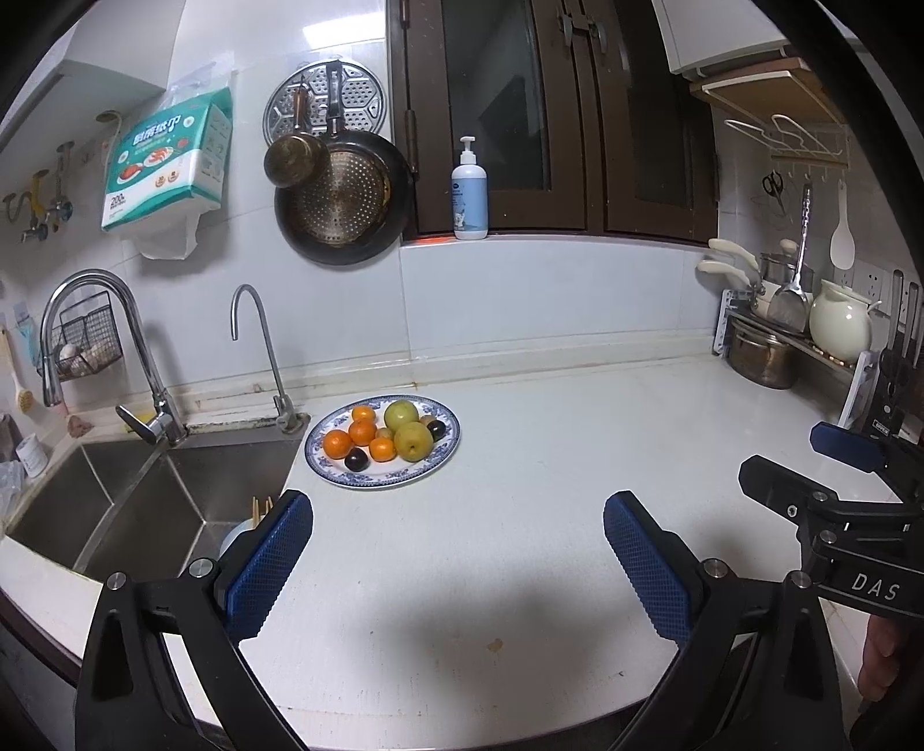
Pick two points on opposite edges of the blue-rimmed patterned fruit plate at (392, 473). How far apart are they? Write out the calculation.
Real size ≈ 21.6 cm
Edge pixels: (305, 457), (459, 426)
Apparent size = √((459 - 305)² + (457 - 426)²) = 157 px
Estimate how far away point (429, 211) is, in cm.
58.1
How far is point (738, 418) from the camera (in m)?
0.465
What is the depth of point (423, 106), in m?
0.481
